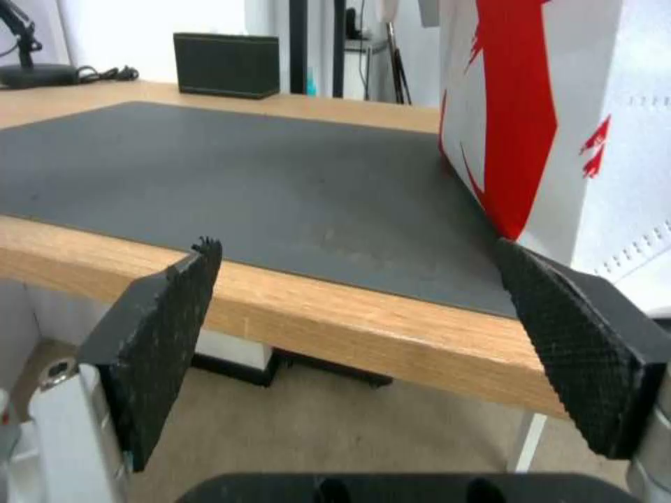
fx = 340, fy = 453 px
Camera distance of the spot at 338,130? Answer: Somewhere near 21.4in.
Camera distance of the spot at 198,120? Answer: Somewhere near 22.3in.
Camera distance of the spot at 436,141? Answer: Somewhere near 20.1in.
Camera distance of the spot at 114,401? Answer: Somewhere near 3.0in.
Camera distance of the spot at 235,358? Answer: Somewhere near 49.6in.
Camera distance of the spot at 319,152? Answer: Somewhere near 17.6in.
